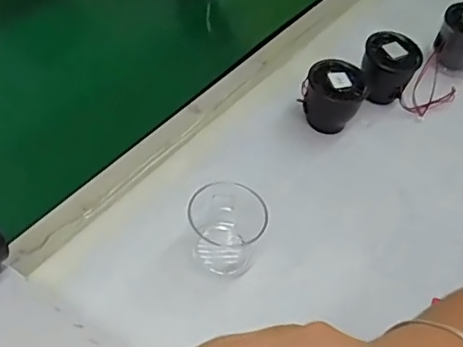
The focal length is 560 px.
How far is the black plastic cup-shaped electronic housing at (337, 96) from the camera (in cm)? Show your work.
Edge pixels: (333, 59), (333, 134)
True span ~ 7.3 cm
Span in pixels = 134 - 59 = 75 px
Distance = focal length * true span / span in pixels = 560 * 7.3 / 75 = 54.5 cm
